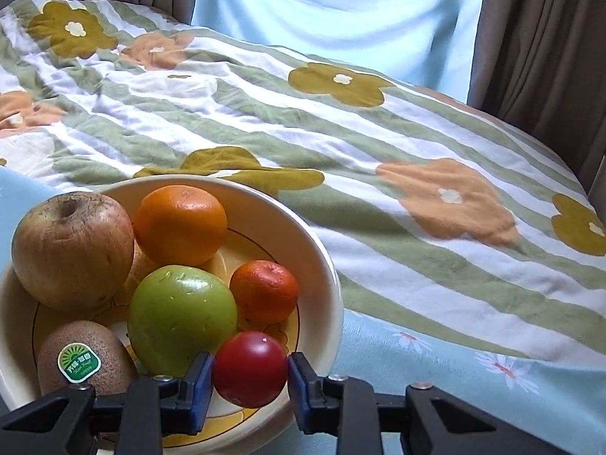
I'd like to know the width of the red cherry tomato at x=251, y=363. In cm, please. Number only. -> 2.9
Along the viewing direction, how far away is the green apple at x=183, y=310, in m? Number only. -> 0.171
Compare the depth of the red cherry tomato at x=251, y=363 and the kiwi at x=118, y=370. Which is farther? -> kiwi
